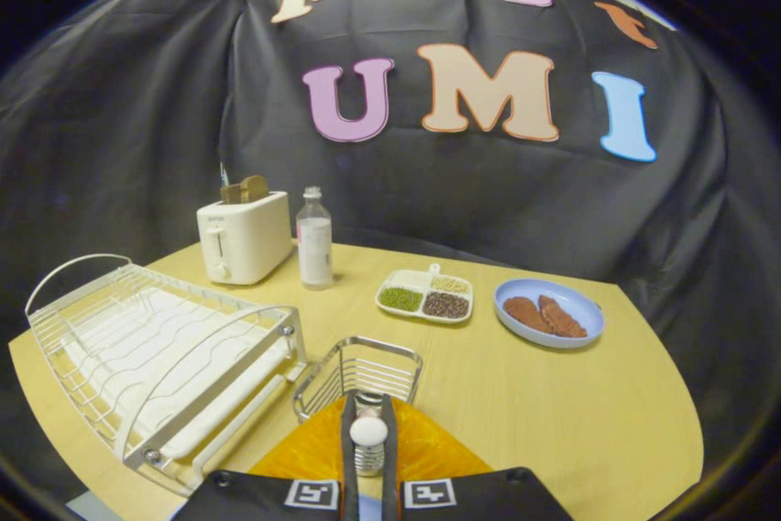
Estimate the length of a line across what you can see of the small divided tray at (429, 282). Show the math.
True size ≈ 16.0 cm
Edges: (383, 283), (472, 300)
Apparent size = sqrt((472 - 383)^2 + (300 - 283)^2) = 91 px
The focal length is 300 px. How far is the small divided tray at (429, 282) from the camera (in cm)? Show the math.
Depth = focal length * true size / apparent size = 300 * 16.0 / 91 = 52.7 cm
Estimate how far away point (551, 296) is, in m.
0.48
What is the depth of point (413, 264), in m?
0.64
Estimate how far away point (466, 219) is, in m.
0.75
